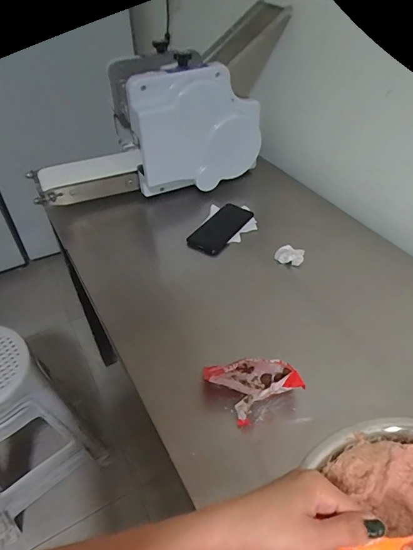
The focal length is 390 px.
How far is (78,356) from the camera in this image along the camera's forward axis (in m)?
1.571

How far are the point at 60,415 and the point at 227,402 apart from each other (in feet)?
2.146

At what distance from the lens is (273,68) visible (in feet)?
3.070

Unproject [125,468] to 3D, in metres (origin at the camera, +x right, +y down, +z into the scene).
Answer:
(-0.262, 0.626, 1.251)

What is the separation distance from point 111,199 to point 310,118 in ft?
1.752

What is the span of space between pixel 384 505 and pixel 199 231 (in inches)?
23.53

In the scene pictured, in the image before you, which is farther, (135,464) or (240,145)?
(135,464)

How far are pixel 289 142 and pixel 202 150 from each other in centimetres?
26.1

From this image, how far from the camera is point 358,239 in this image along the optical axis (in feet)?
2.887

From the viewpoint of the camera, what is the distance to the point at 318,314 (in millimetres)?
739

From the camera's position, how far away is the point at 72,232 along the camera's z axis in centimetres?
97.1

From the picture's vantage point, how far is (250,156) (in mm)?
954

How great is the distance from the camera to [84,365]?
1.555 m

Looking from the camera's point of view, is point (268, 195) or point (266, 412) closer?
point (266, 412)

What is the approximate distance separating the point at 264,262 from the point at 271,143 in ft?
1.293

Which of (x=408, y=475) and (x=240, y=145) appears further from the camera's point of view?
(x=240, y=145)

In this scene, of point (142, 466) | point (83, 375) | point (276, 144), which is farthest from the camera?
point (83, 375)

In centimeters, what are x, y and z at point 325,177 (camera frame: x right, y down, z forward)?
(31.3, -25.7, 101.4)

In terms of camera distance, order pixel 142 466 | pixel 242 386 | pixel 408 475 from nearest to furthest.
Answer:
pixel 408 475, pixel 242 386, pixel 142 466

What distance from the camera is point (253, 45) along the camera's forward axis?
2.919ft

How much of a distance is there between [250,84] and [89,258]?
60.4 centimetres

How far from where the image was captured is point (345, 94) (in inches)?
36.49

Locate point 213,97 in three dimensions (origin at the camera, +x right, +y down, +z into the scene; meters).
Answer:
(0.014, -0.384, 0.835)
